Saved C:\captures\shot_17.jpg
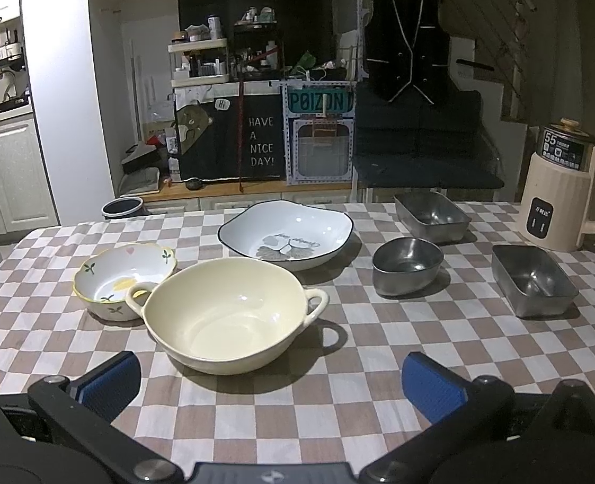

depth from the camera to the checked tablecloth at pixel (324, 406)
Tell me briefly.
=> That's 0.36m.
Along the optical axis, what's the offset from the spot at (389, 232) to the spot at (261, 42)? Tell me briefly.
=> 1.40m, approximately.
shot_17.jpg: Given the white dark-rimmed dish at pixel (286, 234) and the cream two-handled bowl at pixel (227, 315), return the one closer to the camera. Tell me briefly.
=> That's the cream two-handled bowl.
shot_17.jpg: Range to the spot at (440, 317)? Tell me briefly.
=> Depth: 0.48m.
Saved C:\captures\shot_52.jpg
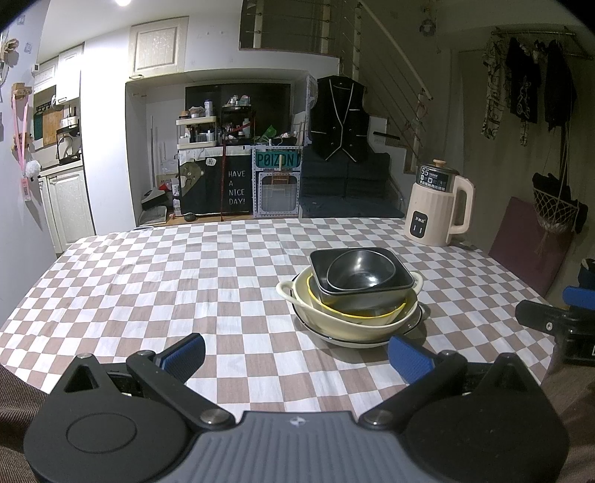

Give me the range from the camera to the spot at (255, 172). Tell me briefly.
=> Somewhere near 2.11m.
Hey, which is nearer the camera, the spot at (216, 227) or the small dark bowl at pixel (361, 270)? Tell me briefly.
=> The small dark bowl at pixel (361, 270), I think.
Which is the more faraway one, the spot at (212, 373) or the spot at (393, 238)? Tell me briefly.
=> I'd go with the spot at (393, 238).
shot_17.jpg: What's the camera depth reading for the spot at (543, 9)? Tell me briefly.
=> It's roughly 2.01m from the lens.
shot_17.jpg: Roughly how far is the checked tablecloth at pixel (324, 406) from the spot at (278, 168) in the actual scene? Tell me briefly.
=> Around 2.04m, point to point.
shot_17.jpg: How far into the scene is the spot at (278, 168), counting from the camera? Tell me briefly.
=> Its depth is about 2.31m.
